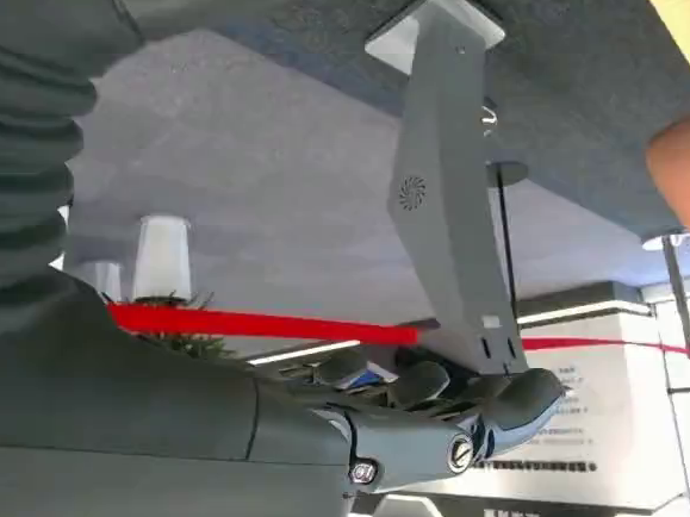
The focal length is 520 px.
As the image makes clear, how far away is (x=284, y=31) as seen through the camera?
1.515 m

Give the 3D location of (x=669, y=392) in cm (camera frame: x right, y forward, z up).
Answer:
(328.3, 482.7, -136.4)

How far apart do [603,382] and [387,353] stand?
4340mm

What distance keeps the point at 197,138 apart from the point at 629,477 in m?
4.704

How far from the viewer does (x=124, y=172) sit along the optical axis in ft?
7.935

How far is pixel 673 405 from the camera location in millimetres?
4752

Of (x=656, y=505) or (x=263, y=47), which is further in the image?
(x=656, y=505)

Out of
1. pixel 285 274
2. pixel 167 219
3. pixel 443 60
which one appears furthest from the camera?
pixel 285 274

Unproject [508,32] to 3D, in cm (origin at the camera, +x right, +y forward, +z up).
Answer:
(48.5, 148.9, 67.2)

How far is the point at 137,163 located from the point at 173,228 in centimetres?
68.1

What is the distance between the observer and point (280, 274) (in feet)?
14.023

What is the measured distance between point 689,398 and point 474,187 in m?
4.790

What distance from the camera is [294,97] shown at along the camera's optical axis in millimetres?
1848

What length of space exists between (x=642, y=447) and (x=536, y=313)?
62.75 inches

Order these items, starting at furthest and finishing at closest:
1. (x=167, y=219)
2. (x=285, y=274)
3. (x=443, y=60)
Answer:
(x=285, y=274) → (x=167, y=219) → (x=443, y=60)

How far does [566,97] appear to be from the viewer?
181.8 centimetres

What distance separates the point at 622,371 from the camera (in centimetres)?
463.5

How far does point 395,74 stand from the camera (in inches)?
66.93

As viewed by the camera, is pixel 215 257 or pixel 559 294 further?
pixel 559 294

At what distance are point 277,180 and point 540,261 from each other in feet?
8.241

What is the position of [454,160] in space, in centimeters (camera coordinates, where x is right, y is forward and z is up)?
(28.3, 130.4, 25.2)

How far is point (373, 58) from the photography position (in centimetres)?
163.0

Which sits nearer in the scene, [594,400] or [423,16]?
[423,16]
